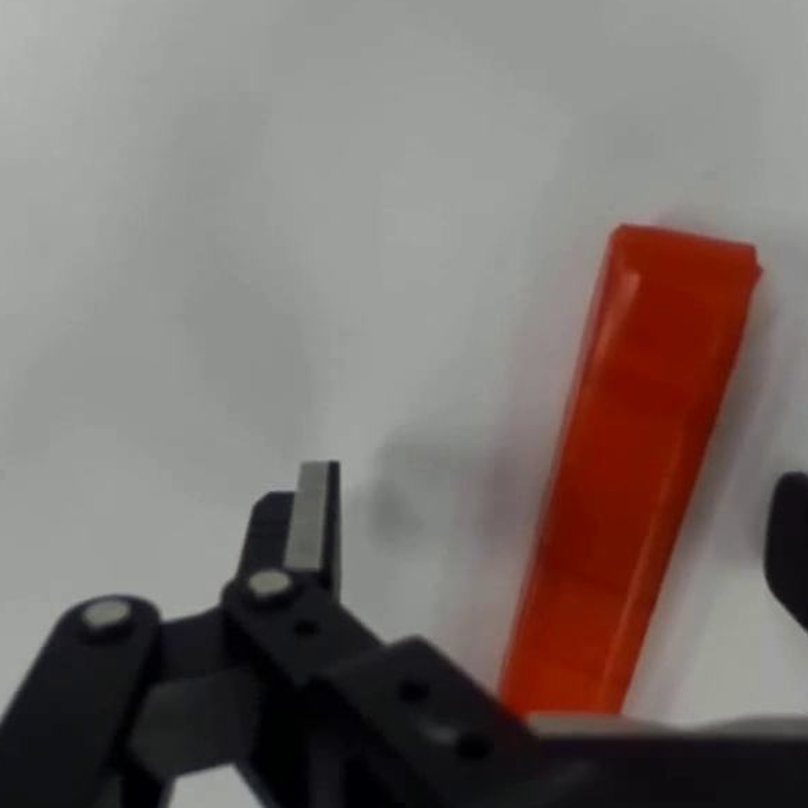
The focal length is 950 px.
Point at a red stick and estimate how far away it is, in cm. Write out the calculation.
Location: (640, 460)
Edges: (555, 458), (695, 494)
Size in pixels = sqrt((695 - 555)**2 + (494 - 458)**2) = 145 px
Actual size ~ 2.2 cm
Distance from the camera = focal length * actual size / size in pixels = 950 * 2.2 / 145 = 14.4 cm
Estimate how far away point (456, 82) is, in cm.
14.5
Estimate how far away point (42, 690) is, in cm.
10.0
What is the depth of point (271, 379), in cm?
16.8
